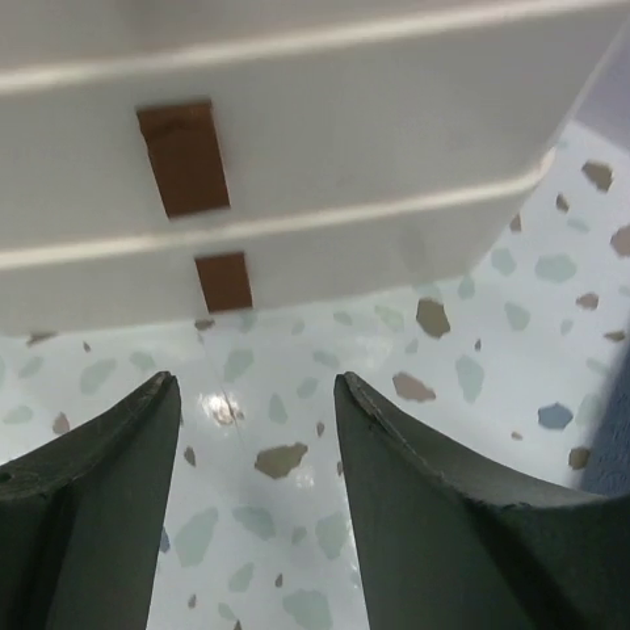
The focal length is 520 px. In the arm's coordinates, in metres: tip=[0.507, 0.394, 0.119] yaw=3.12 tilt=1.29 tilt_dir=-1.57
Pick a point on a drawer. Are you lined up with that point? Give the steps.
Drawer: pixel (376, 112)
Spot straight below the gripper: (270, 446)
Gap right in the image ≈ 0.037 m
Gap up in the image ≈ 0.075 m
Image right, in the arm's axes = (cos(yaw), sin(yaw)) = (cos(3.12), sin(3.12)) = (-1.000, 0.022)
Image up, in the arm's axes = (-sin(yaw), cos(yaw)) = (-0.022, -1.000)
Move = gap right * image right + gap up * image up = 0.037 * (-1.000, 0.022) + 0.075 * (-0.022, -1.000) = (-0.039, -0.074) m
Target = tip + move = (0.507, 0.394) + (-0.039, -0.074) = (0.468, 0.320) m
Distance to move = sqrt((-0.039)^2 + (-0.074)^2) = 0.084 m
Lined up (within 0.02 m)? 0.084 >= 0.02, so no
